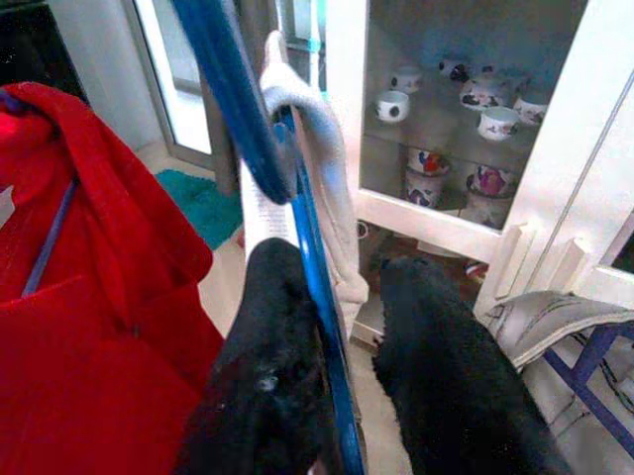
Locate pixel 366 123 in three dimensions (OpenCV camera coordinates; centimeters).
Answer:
(7.5, -16.8, 61.2)

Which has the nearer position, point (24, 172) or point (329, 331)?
point (329, 331)

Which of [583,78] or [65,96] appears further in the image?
[583,78]

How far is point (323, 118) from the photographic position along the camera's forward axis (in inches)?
4.33

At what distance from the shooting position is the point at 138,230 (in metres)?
0.302

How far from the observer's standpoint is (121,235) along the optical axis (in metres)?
0.285

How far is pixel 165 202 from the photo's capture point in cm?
33.6

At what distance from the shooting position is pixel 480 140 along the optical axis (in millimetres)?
598

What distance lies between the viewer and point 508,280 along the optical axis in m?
0.572

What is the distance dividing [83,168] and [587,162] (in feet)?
1.645

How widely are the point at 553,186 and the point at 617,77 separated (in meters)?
0.132

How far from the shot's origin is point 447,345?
0.214ft

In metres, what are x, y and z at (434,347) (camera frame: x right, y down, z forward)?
(0.020, 0.019, 0.067)

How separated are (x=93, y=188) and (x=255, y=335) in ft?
0.803

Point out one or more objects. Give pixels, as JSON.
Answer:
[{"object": "blue hanger", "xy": [318, 280]}]

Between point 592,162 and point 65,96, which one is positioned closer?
point 65,96

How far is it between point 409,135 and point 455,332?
615 mm

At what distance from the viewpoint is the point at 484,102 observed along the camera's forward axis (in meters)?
0.614
